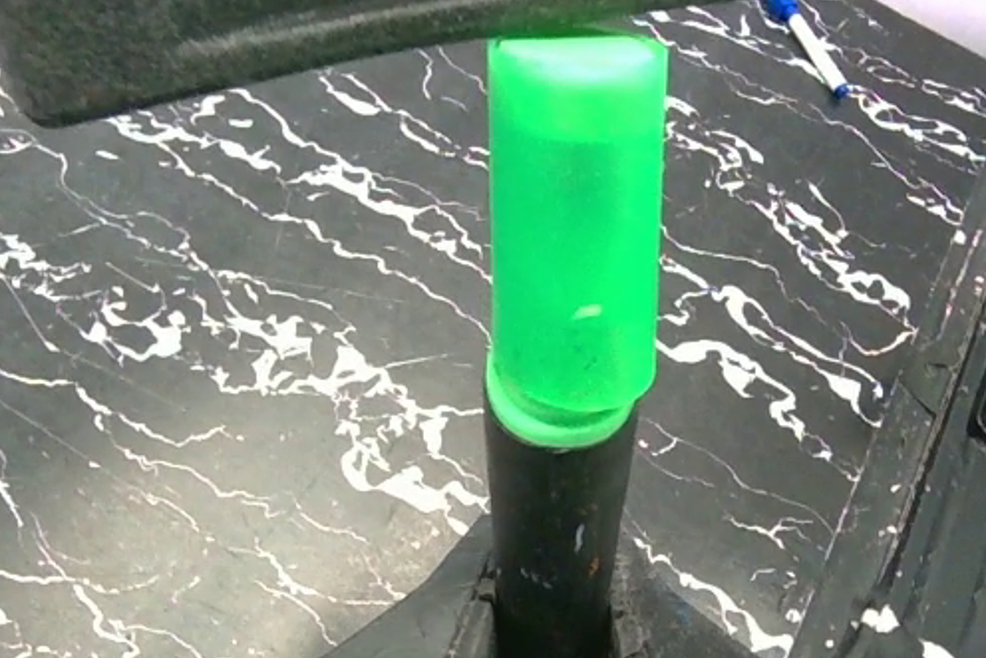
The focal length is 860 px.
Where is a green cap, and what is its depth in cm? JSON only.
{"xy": [577, 86], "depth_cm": 6.7}
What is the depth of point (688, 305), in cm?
46.6
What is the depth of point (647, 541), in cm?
39.5
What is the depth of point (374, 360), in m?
0.41
